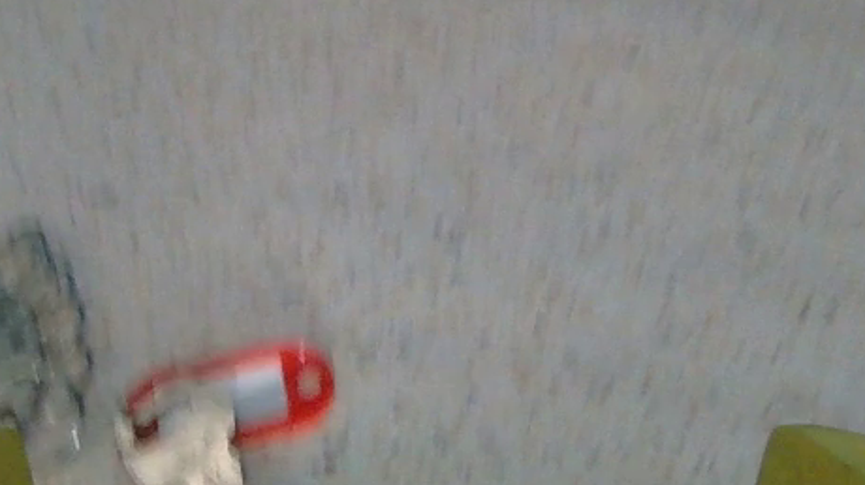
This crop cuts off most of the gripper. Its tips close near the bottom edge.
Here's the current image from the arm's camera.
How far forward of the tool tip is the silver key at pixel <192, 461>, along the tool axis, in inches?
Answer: 2.1 in
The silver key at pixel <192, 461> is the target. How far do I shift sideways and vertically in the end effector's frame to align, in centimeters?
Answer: Left: 4.4 cm; down: 5.4 cm
